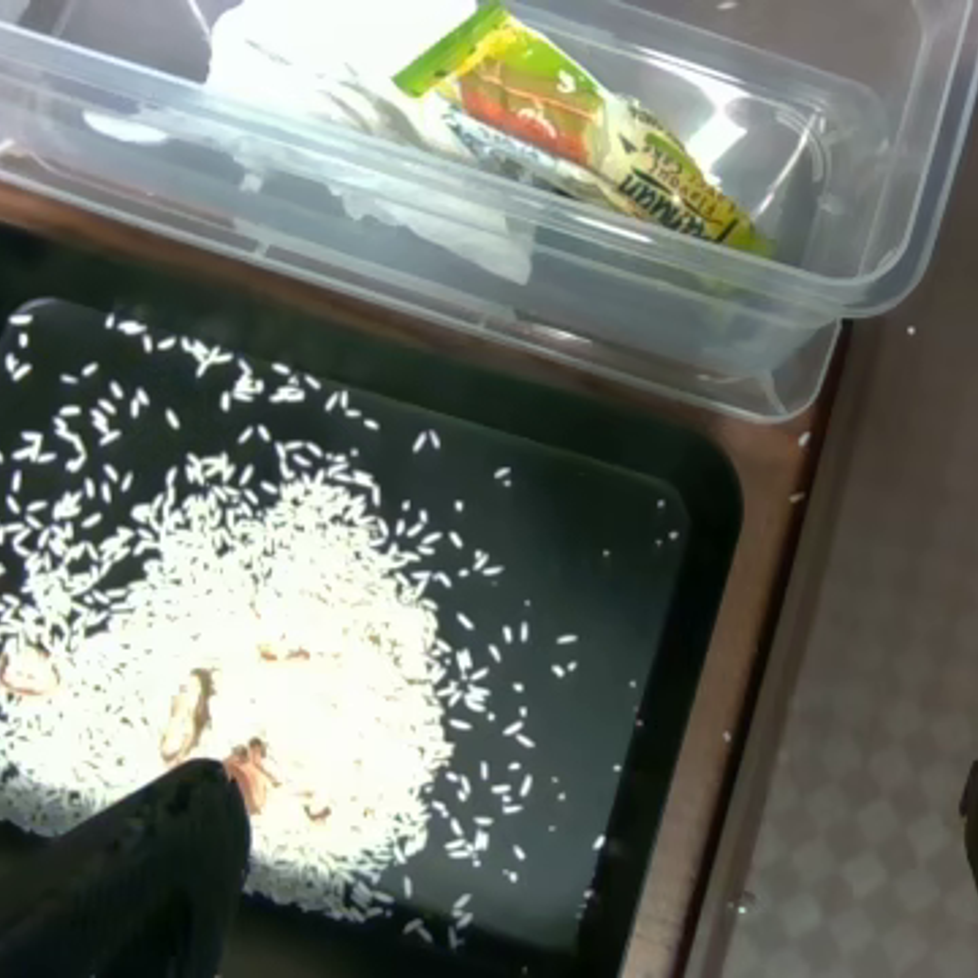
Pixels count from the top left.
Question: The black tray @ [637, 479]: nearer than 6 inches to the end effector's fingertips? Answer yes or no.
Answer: No

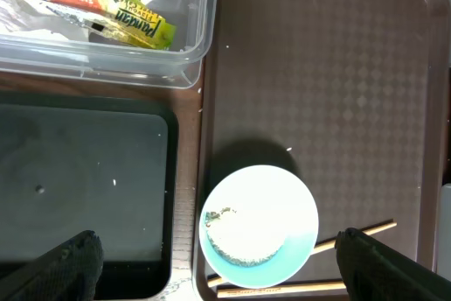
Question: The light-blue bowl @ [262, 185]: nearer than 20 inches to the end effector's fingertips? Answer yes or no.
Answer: Yes

